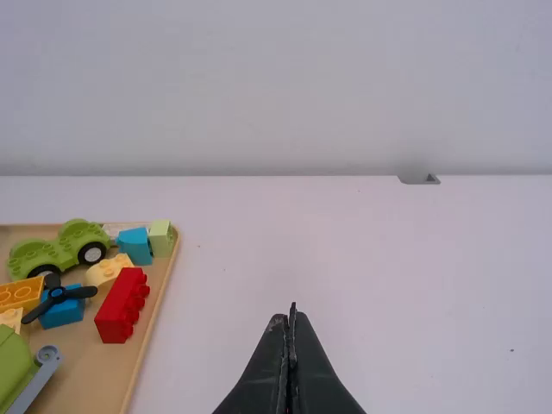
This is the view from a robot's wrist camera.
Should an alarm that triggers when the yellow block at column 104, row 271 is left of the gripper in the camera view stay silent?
no
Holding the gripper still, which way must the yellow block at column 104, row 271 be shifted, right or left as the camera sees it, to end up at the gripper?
right
